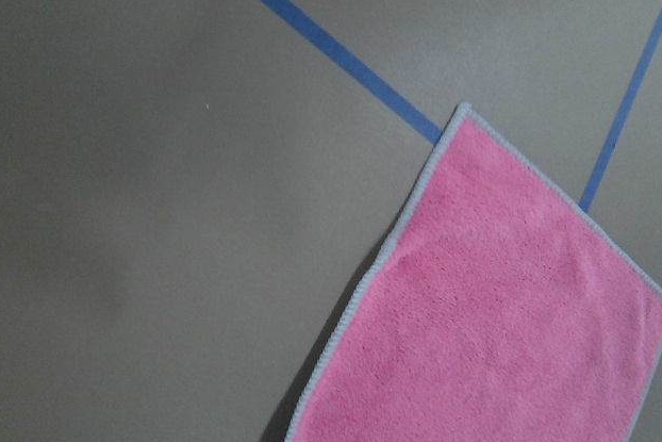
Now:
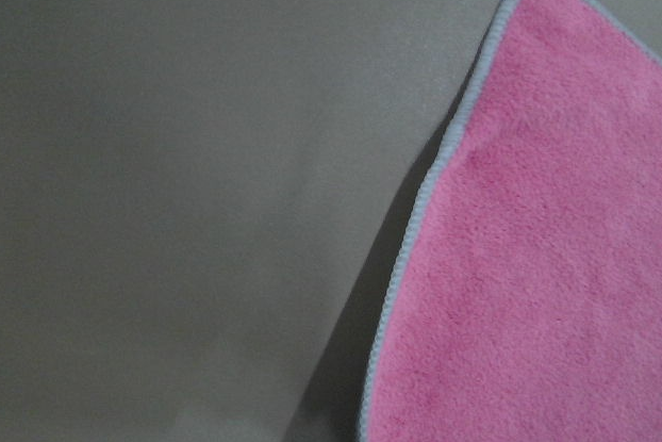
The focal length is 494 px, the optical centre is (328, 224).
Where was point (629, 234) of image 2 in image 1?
[520, 320]
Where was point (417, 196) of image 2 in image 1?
[355, 290]
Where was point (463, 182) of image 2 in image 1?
[395, 281]
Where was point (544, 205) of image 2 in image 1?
[455, 298]
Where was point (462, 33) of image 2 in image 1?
[403, 170]
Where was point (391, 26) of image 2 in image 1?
[350, 166]
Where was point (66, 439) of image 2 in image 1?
out of view
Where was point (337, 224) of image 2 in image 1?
[300, 310]
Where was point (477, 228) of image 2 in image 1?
[402, 315]
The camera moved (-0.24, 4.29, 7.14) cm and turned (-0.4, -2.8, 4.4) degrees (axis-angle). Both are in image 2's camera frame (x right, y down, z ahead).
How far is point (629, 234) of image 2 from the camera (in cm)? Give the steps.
Match in image 1: (520, 320)
Lens distortion: small
With the camera's turn undone = (520, 320) rotated by (0.4, 2.8, -4.4) degrees = (555, 302)
Shift in x = 555 − 629 = -74 px
Pixels from centre = 555 − 328 = 227 px
Depth = (focal length × move right − pixels from centre × move ahead) / shift = (494 × (-0.24) − 227 × 7.14) / (-74) = (-118.56 − 1620.78) / (-74) = -1739.34 / (-74) = 23.5 cm
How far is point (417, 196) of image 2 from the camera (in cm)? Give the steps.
Match in image 1: (355, 290)
Lens distortion: small
With the camera's turn undone = (355, 290) rotated by (0.4, 2.8, -4.4) degrees = (384, 284)
Shift in y = 284 − 196 = 88 px
Pixels from centre = 284 − 224 = 60 px
Depth = (focal length × move down − pixels from centre × move ahead) / shift = (494 × 4.29 − 60 × 7.14) / 88 = (2119.26 − 428.4) / 88 = 1690.86 / 88 = 19.2 cm
